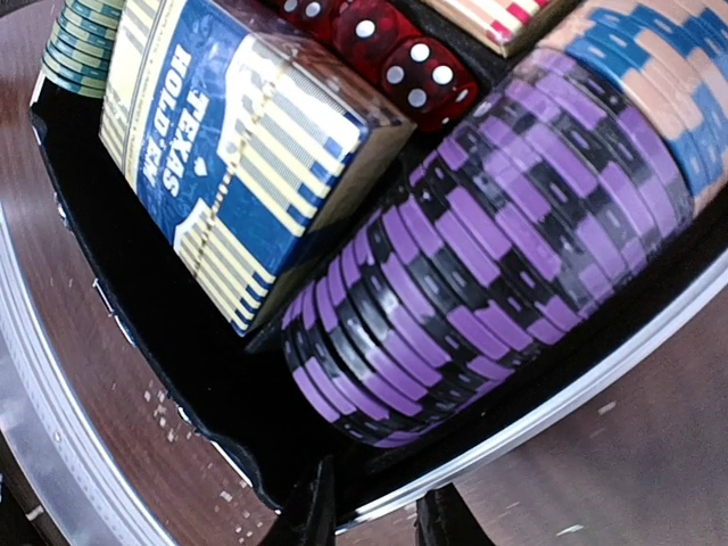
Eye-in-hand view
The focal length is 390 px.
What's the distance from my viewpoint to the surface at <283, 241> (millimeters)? about 72 mm
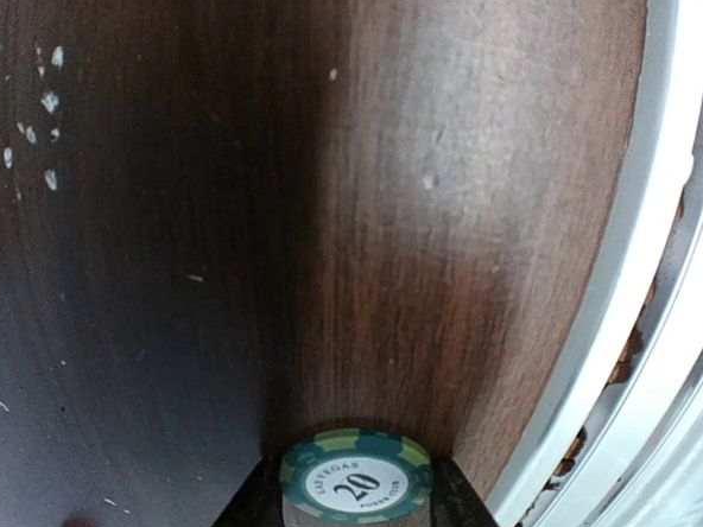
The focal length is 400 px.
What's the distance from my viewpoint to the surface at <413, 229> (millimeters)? about 65 mm
